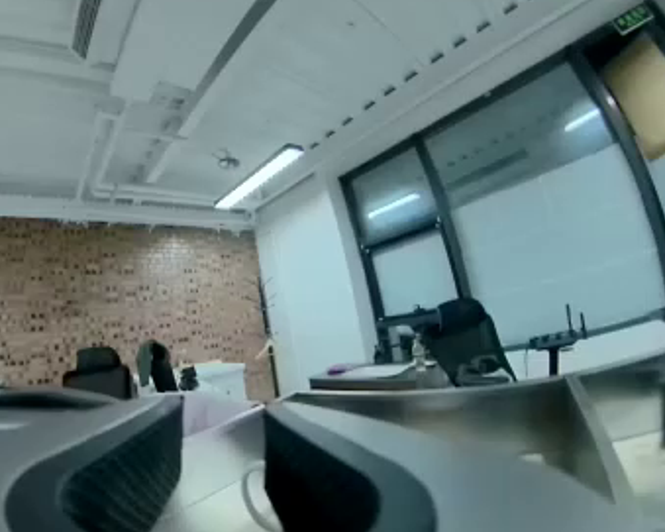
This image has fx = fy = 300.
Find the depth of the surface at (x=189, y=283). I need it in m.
3.307
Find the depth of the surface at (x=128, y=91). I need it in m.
1.291
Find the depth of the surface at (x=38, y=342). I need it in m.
1.877
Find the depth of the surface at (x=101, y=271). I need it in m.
2.511
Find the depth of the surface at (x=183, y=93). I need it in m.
1.877
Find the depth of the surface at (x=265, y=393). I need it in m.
3.786
